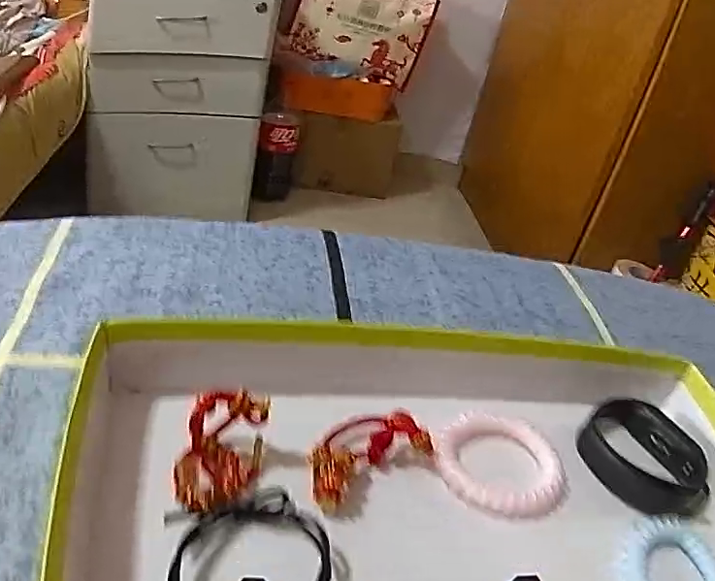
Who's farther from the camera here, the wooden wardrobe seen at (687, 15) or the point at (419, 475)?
The wooden wardrobe seen at (687, 15)
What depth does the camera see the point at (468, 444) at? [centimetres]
23.0 cm
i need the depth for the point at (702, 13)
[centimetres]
82.3 cm
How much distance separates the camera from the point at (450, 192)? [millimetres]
1815 mm
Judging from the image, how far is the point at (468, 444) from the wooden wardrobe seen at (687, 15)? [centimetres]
95.7 cm
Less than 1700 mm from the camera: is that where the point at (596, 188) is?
Yep
